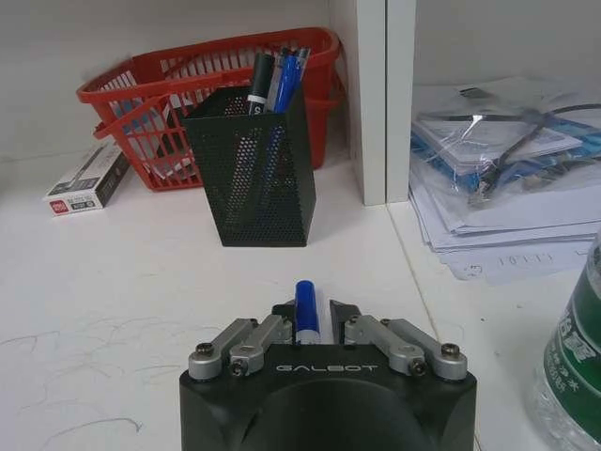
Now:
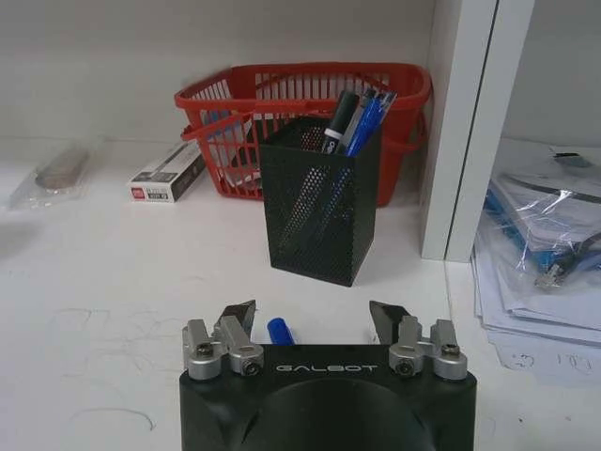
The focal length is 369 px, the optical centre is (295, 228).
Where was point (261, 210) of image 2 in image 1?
[200, 196]
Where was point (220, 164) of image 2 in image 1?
[144, 157]
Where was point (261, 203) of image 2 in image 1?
[198, 189]
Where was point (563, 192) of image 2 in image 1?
[475, 116]
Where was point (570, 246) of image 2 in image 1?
[491, 163]
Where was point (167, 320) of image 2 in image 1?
[127, 323]
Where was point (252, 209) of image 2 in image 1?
[189, 197]
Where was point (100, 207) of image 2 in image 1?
[18, 230]
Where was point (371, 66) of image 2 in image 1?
[277, 35]
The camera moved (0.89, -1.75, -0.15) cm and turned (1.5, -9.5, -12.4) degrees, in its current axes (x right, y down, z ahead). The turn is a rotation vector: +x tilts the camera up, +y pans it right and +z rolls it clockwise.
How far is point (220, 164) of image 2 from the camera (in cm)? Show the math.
In image 1: (144, 157)
Lens distortion: small
With the camera's turn undone = (144, 157) rotated by (-1.5, 9.5, 12.4) degrees = (228, 147)
Parallax in y = 147 - 164 = -17 px
Pixels from centre = 147 - 228 = -81 px
Depth = (focal length · move down - pixels from centre · move ahead) / parallax = (369 · (-1.75) - (-81) · (-0.15)) / (-17) = (-645.75 - 12.15) / (-17) = -657.9 / (-17) = 38.7 cm
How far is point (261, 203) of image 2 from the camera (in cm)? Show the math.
In image 1: (198, 189)
Lens distortion: small
With the camera's turn undone = (198, 189) rotated by (-1.5, 9.5, 12.4) degrees = (270, 187)
Parallax in y = 187 - 203 = -16 px
Pixels from centre = 187 - 228 = -41 px
Depth = (focal length · move down - pixels from centre · move ahead) / parallax = (369 · (-1.75) - (-41) · (-0.15)) / (-16) = (-645.75 - 6.15) / (-16) = -651.9 / (-16) = 40.7 cm
